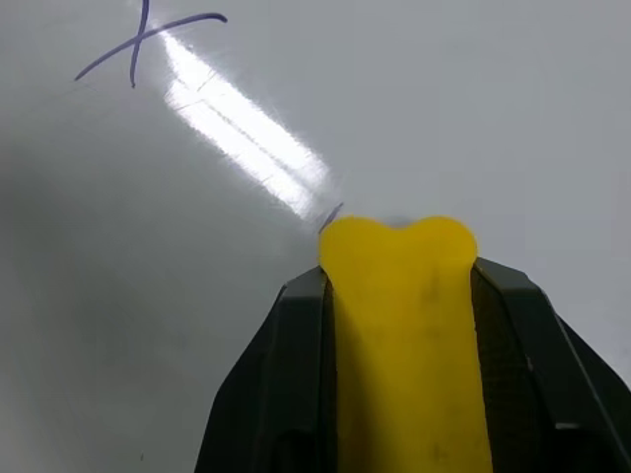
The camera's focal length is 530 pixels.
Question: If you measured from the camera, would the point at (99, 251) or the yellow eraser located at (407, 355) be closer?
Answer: The yellow eraser located at (407, 355).

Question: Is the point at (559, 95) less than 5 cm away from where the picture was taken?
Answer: No.

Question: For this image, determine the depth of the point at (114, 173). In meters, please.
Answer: ~0.126 m.

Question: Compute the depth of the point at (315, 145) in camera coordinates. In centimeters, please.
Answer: ~12.2 cm.

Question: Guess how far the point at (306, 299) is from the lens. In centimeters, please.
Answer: ~8.3 cm.

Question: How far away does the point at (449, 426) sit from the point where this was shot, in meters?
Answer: ~0.086 m.

